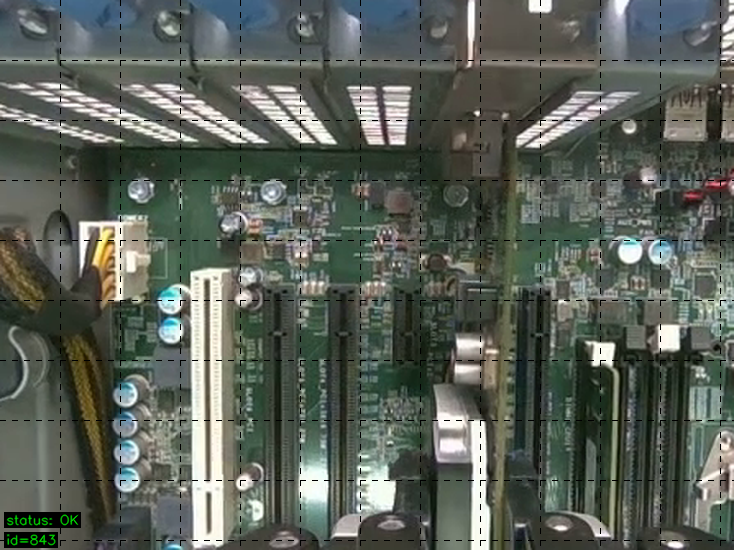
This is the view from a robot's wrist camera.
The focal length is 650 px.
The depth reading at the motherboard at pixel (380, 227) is 8.3in.
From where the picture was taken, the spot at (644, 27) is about 3.6in away.
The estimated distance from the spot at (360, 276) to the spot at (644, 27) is 5.2in.
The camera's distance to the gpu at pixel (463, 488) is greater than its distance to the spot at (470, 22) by 1.4in.
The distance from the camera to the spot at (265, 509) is 8.5in.
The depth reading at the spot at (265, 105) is 5.3in.
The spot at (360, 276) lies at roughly 8.3in from the camera.
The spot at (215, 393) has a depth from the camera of 8.1in.
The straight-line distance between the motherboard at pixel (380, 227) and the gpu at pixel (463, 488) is 3.9in.
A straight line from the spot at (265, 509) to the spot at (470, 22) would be 6.8in long.
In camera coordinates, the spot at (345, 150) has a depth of 8.1in.
